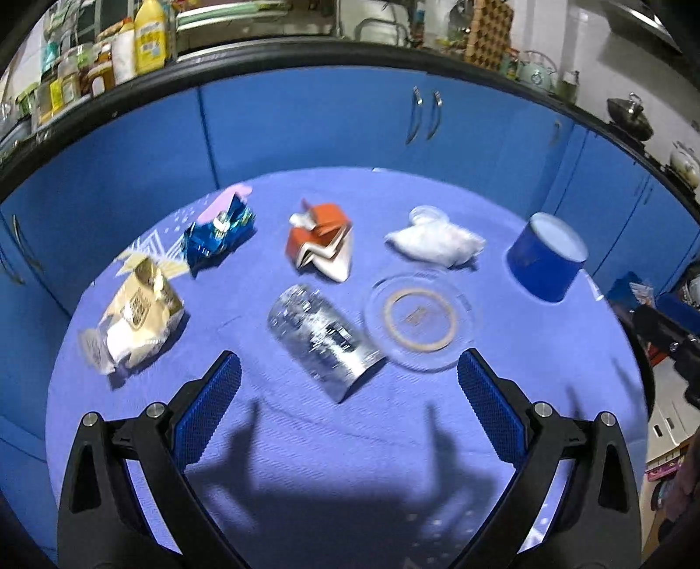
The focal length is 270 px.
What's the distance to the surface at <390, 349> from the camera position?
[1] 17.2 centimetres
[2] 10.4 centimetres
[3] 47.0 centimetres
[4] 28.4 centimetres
[1]
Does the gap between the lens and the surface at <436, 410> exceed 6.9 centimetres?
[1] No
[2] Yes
[2]
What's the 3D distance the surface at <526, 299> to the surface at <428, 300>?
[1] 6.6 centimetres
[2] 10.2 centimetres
[2]
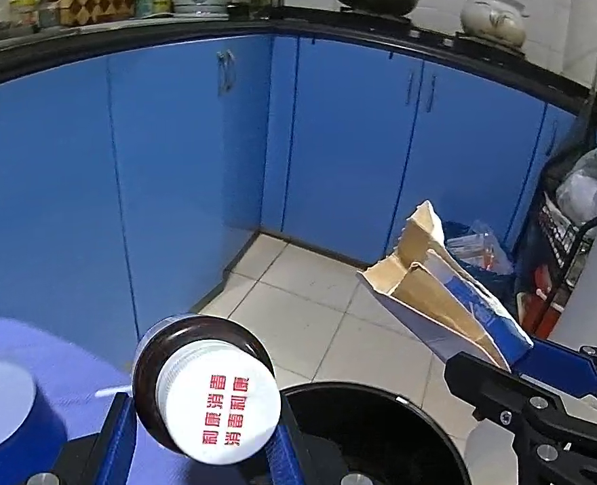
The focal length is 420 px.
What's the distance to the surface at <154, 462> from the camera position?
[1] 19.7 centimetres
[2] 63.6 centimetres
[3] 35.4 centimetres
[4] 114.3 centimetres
[1]
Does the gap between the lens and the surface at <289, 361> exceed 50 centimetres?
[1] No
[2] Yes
[2]
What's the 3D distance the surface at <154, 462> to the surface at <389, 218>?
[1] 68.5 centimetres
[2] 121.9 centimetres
[2]
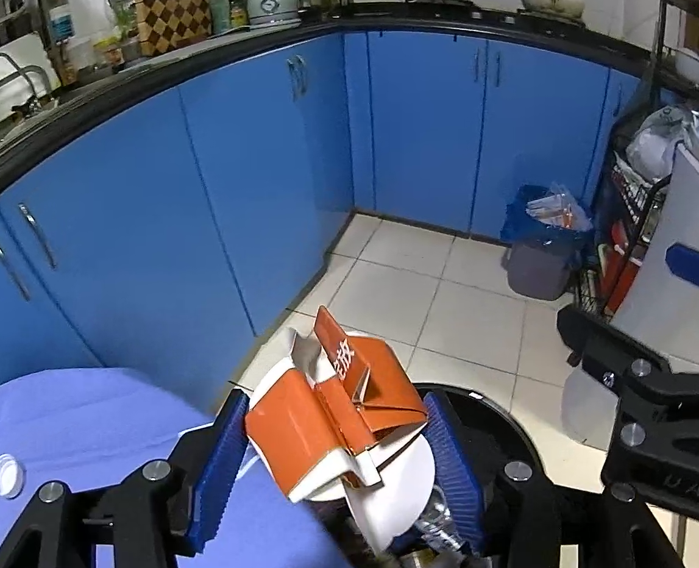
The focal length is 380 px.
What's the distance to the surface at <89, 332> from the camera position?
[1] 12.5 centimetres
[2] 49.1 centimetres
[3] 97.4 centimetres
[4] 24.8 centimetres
[2]
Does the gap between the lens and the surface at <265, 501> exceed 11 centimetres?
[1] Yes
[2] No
[1]
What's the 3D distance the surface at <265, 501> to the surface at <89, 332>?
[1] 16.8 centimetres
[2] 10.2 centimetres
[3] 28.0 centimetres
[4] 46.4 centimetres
[4]
